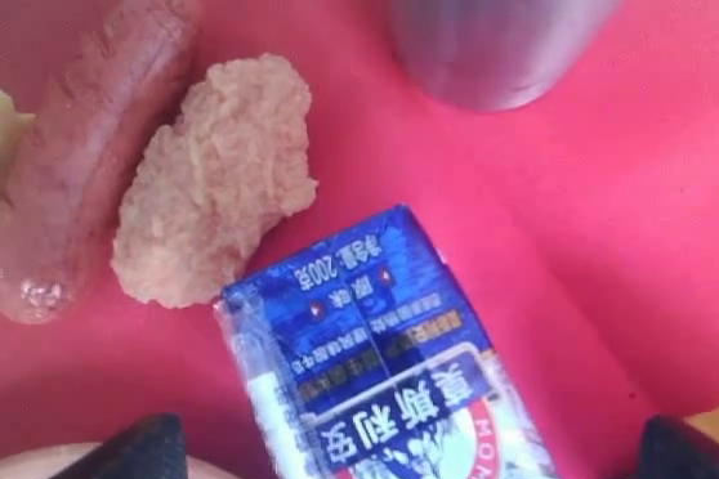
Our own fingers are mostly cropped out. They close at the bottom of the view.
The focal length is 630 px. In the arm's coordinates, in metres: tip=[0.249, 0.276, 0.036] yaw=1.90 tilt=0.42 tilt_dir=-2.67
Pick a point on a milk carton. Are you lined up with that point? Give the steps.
Milk carton: pixel (388, 412)
Where the gripper would land: (418, 458)
Error right in the image ≈ -0.006 m
Error up in the image ≈ 0.008 m
Image right, in the arm's axes = (cos(yaw), sin(yaw)) = (cos(1.90), sin(1.90)) = (-0.323, 0.946)
Image up, in the arm's axes = (-sin(yaw), cos(yaw)) = (-0.946, -0.323)
Move = error right * image right + error up * image up = -0.006 * (-0.323, 0.946) + 0.008 * (-0.946, -0.323) = (-0.006, -0.008) m
New position = tip + move = (0.249, 0.276) + (-0.006, -0.008) = (0.243, 0.268) m
Length of the move = sqrt((-0.006)^2 + (-0.008)^2) = 0.010 m
Lined up (within 0.02 m)? 0.010 < 0.02, so yes
